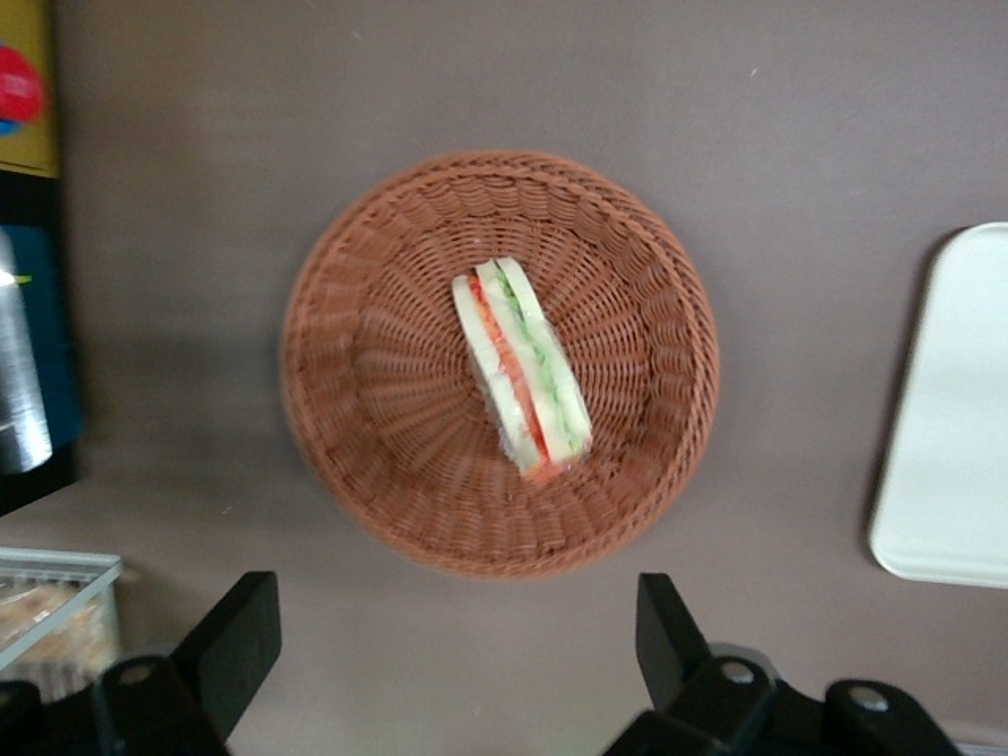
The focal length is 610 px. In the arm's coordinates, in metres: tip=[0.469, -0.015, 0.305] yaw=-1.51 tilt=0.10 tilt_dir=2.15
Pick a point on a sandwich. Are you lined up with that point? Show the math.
Sandwich: pixel (523, 370)
Spot straight below the gripper: (513, 405)
Offset right in the picture ≈ 0.005 m
Offset up in the picture ≈ 0.017 m
Picture right, in the arm's axes = (cos(yaw), sin(yaw)) = (cos(-1.51), sin(-1.51)) = (0.061, -0.998)
Picture up, in the arm's axes = (-sin(yaw), cos(yaw)) = (0.998, 0.061)
Move = offset right * picture right + offset up * picture up = 0.005 * (0.061, -0.998) + 0.017 * (0.998, 0.061) = (0.017, -0.004) m
Target = tip + move = (0.469, -0.015) + (0.017, -0.004) = (0.486, -0.019) m
Length of the move = sqrt(0.017^2 + (-0.004)^2) = 0.017 m
Lined up (within 0.02 m)? 0.017 < 0.02, so yes
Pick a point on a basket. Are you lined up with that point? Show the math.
Basket: pixel (386, 408)
Spot straight below the gripper: (513, 405)
Offset right in the picture ≈ -0.104 m
Offset up in the picture ≈ -0.029 m
Picture right, in the arm's axes = (cos(yaw), sin(yaw)) = (cos(-1.51), sin(-1.51)) = (0.061, -0.998)
Picture up, in the arm's axes = (-sin(yaw), cos(yaw)) = (0.998, 0.061)
Move = offset right * picture right + offset up * picture up = -0.104 * (0.061, -0.998) + (-0.029) * (0.998, 0.061) = (-0.035, 0.102) m
Target = tip + move = (0.469, -0.015) + (-0.035, 0.102) = (0.434, 0.087) m
Length of the move = sqrt((-0.035)^2 + 0.102^2) = 0.108 m
Lined up (within 0.02 m)? 0.108 >= 0.02, so no
